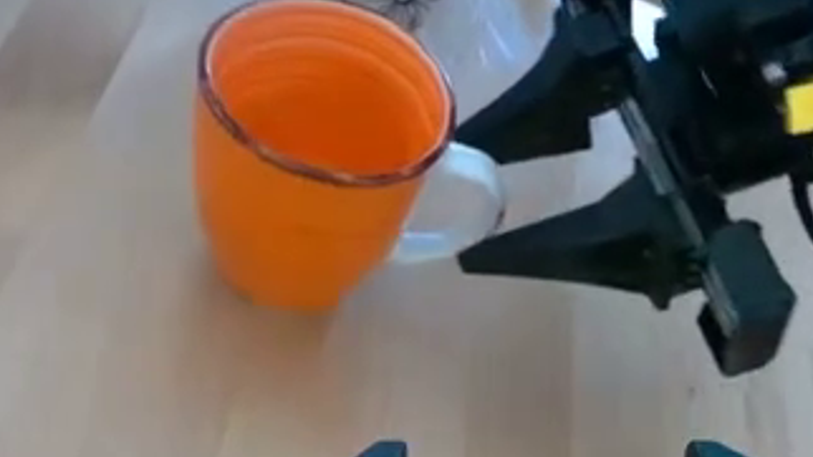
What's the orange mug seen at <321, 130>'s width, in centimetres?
9.7 centimetres
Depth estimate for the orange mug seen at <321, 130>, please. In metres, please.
0.320 metres
